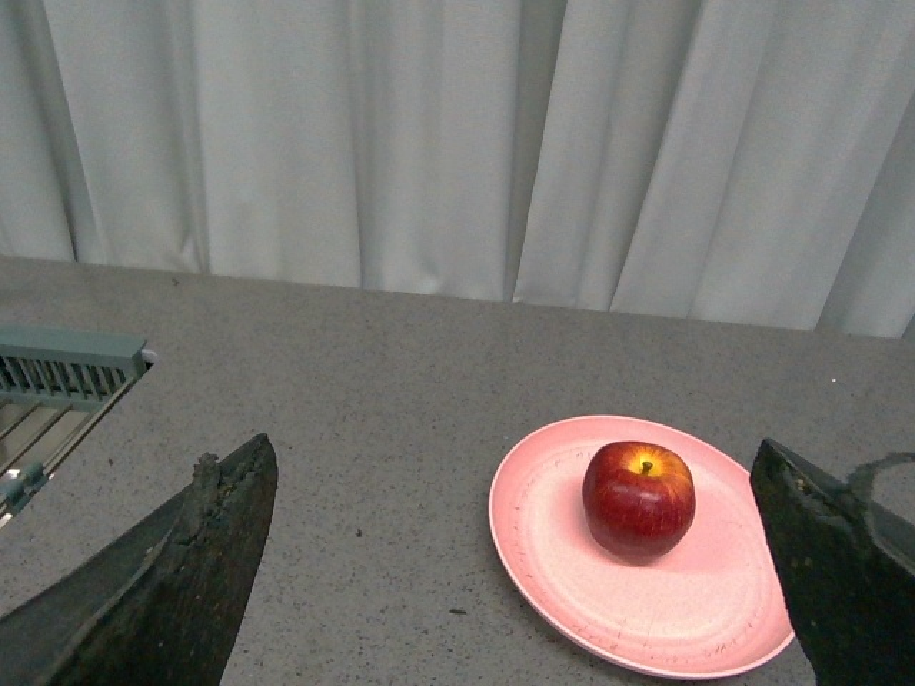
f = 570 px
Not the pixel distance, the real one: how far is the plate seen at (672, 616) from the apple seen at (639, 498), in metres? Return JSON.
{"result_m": 0.082}
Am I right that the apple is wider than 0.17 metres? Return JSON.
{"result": false}
